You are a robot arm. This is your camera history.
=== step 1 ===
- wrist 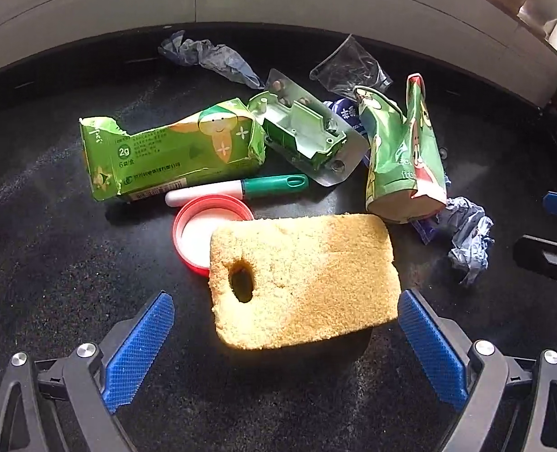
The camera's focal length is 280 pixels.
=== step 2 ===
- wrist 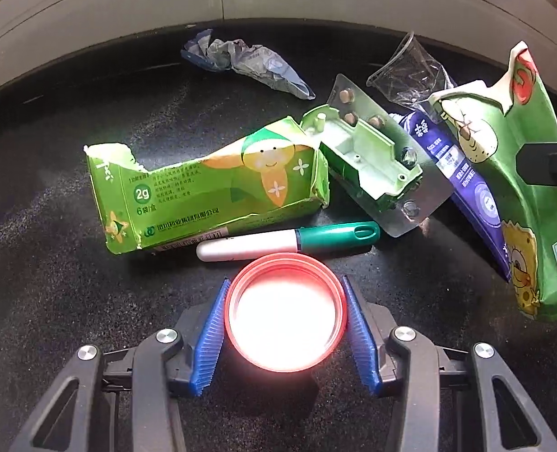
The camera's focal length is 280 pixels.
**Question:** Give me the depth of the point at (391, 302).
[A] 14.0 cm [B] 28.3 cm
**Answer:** A

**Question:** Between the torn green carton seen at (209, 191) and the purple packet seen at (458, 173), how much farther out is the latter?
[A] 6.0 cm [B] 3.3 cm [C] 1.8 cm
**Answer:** B

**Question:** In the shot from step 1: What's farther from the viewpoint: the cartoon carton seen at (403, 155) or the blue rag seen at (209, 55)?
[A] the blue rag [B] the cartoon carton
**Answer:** A

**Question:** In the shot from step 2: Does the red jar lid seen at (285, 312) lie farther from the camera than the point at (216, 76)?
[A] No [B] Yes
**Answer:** A

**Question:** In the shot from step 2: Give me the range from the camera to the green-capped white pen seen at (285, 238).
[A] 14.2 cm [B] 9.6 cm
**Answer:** A

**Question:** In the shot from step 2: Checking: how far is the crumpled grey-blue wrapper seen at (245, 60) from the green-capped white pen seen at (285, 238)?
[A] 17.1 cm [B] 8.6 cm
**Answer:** A

